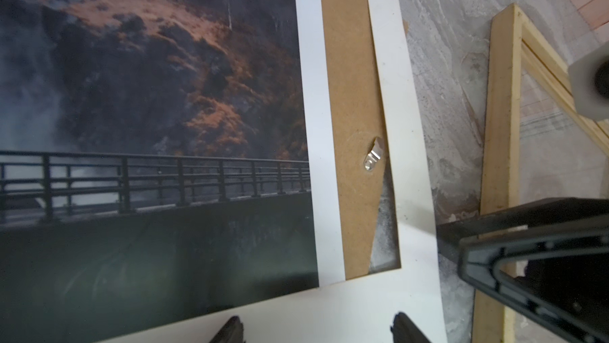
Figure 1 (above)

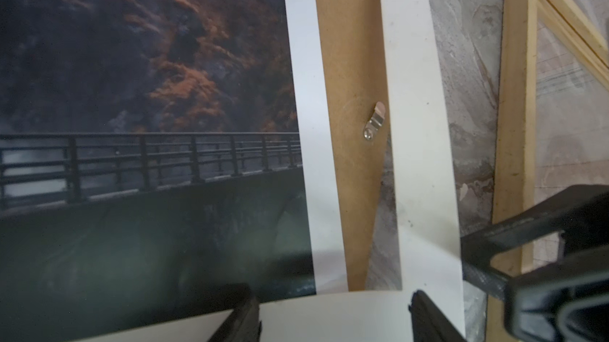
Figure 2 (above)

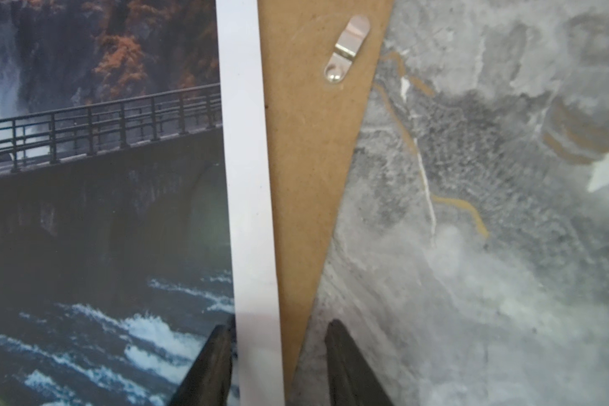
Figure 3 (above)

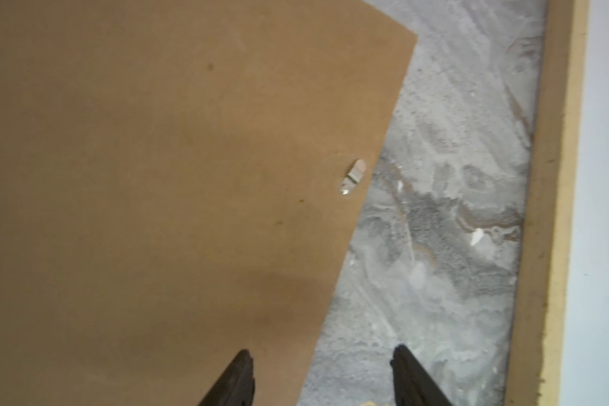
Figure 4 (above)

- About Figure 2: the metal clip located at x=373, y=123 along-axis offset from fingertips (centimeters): 7.3
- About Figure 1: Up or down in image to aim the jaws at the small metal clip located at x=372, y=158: up
